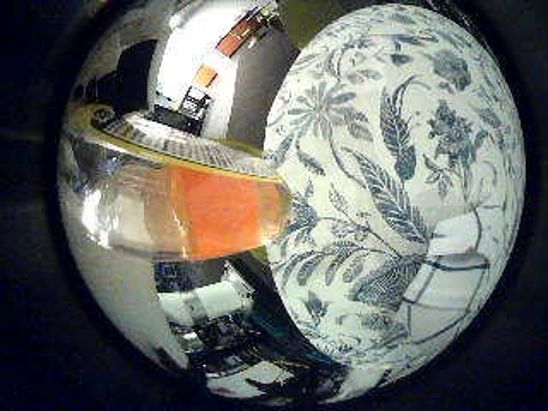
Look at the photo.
- depth of the surface at (362, 187): 123 mm
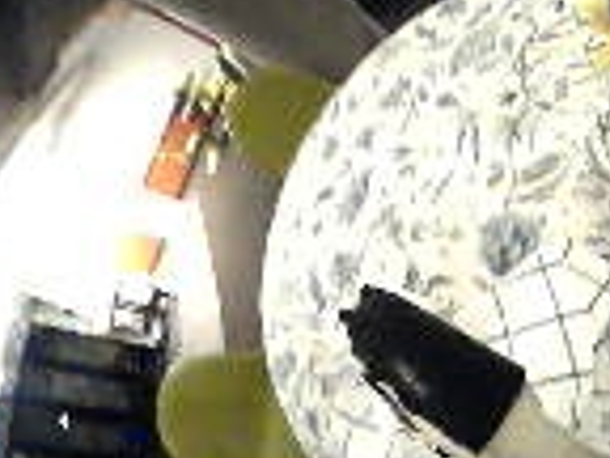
- depth of the surface at (565, 99): 315 mm
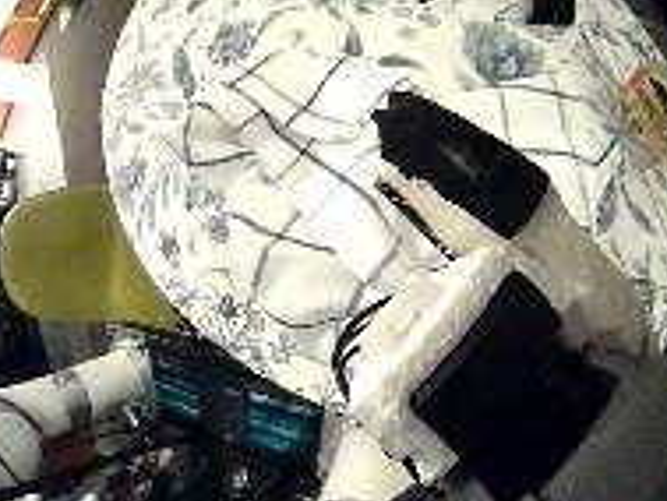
- depth of the surface at (294, 358): 245 mm
